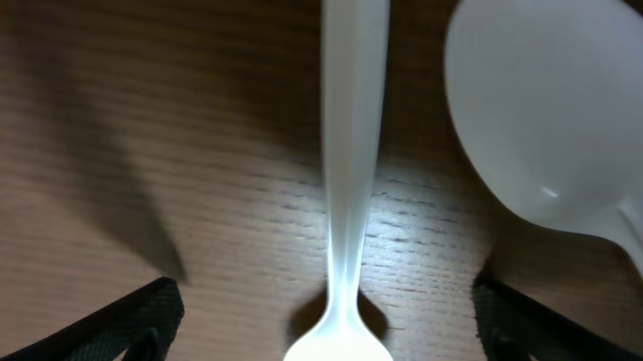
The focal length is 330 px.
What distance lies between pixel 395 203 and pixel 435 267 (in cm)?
2.6

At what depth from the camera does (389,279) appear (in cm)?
9.6

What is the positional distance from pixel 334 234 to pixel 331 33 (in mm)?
50

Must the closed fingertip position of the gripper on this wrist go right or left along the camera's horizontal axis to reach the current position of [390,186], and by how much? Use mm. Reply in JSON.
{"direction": "right", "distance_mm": 17}

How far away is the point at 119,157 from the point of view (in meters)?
0.079

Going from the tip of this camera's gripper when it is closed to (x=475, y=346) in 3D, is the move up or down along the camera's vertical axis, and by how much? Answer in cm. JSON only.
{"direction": "down", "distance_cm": 2.4}

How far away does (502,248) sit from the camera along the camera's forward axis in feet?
0.290

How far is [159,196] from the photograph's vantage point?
8.5 cm

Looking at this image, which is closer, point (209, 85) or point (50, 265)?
point (209, 85)

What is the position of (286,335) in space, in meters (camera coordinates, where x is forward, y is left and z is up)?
(0.113, 0.013, -0.054)

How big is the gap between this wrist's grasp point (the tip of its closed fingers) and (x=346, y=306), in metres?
0.010

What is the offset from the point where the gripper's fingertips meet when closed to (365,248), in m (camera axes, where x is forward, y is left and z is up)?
(-0.005, -0.012, 0.015)

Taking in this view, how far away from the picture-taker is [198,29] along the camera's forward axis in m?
0.063

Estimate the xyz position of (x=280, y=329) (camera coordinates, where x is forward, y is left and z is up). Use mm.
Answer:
(112, 15, -51)

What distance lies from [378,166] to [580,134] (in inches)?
1.74

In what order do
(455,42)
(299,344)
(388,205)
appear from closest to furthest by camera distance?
(455,42) → (388,205) → (299,344)

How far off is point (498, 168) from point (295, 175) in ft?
0.157

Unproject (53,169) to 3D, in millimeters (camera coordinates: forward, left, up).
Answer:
(82, 69, 3)

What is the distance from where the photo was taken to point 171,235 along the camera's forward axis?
0.300 ft

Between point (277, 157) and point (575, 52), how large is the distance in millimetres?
64

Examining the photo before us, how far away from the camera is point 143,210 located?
8.7cm

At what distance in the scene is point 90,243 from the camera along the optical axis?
0.095 metres

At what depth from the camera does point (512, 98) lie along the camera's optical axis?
0.067m

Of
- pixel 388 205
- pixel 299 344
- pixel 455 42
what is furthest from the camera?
pixel 299 344

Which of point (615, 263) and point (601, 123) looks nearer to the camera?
point (601, 123)

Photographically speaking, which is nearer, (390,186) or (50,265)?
(390,186)

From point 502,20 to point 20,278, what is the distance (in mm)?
151
